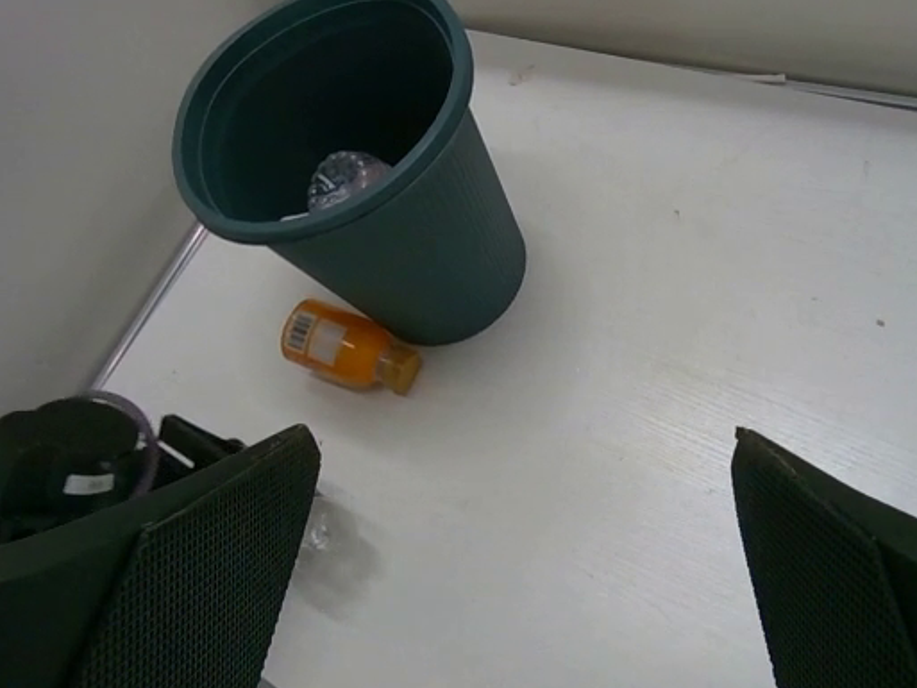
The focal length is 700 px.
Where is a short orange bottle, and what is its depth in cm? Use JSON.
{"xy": [345, 345], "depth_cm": 62.2}
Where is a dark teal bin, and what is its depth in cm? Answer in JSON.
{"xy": [417, 254], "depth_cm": 51.3}
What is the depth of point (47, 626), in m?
0.072
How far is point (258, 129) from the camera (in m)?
0.567
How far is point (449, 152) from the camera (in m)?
0.468
